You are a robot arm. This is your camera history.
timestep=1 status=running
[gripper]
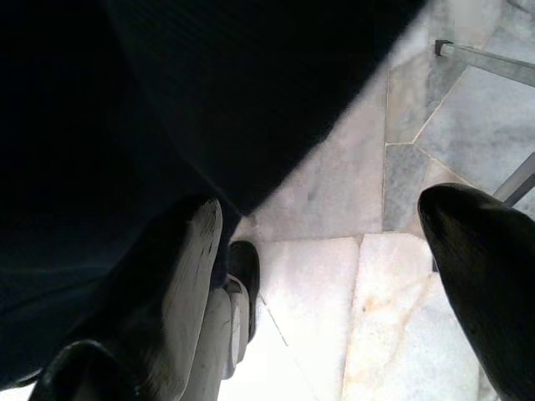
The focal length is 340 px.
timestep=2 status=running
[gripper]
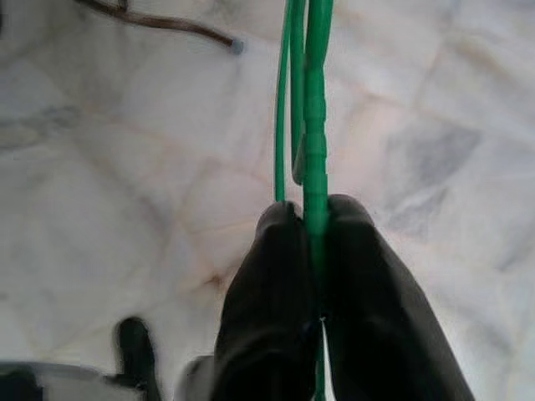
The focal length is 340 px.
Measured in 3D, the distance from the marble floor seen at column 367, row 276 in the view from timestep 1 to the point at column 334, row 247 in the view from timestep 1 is 3.2 inches.
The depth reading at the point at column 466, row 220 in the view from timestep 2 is 24.2 inches.
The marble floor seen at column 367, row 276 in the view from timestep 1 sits 24.2 inches from the camera.
